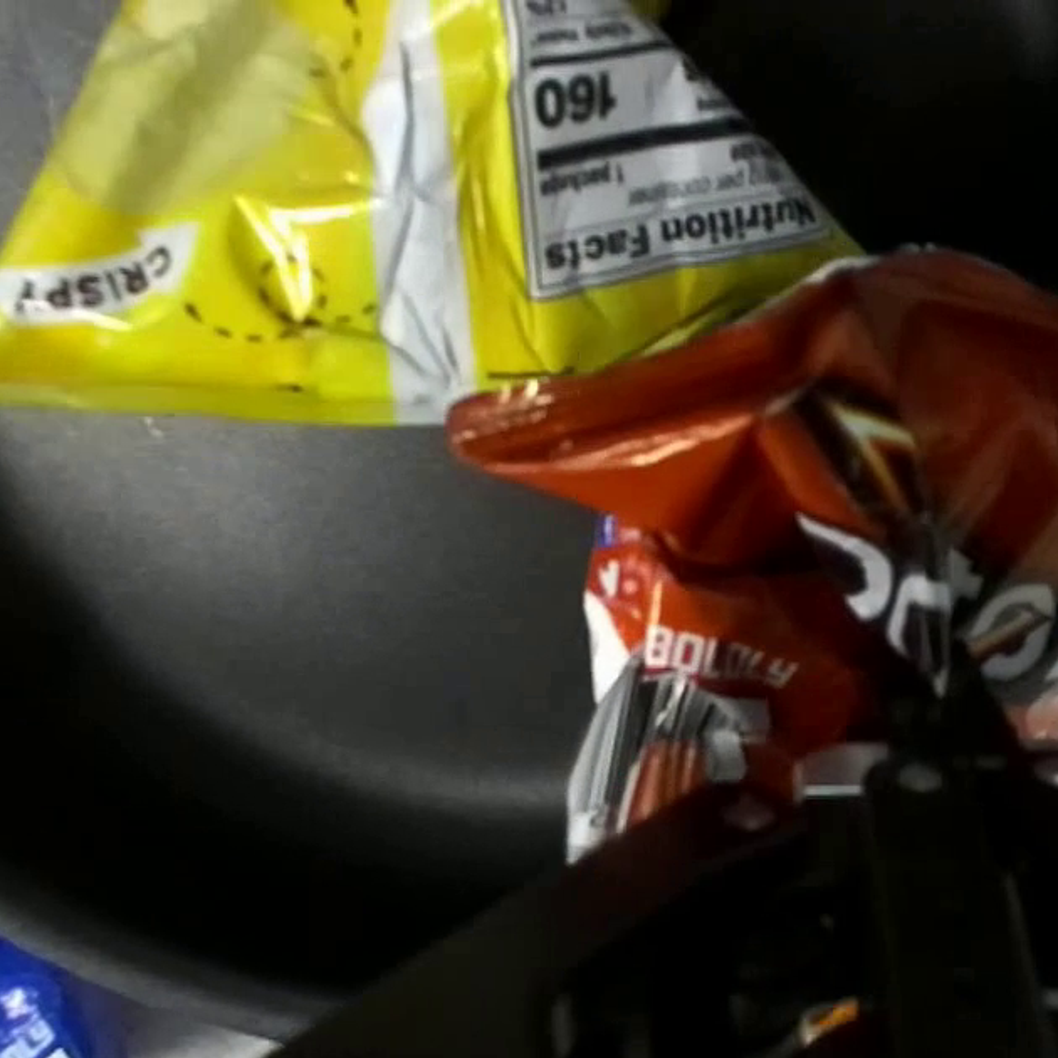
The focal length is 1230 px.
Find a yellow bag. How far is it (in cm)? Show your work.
Location: (390, 204)
Edges: (20, 211), (823, 211)
Size in pixels = 823 − 20 = 803 px
Actual size ≈ 10.3 cm
Distance from the camera = focal length × actual size ÷ size in pixels = 1230 × 10.3 ÷ 803 = 15.8 cm
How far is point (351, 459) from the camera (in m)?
0.253
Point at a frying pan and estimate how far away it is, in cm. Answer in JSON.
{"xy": [151, 660], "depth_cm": 26.4}
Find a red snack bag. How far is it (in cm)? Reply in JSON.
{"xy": [906, 472], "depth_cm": 14.7}
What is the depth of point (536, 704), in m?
0.274
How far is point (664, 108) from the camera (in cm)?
15.8
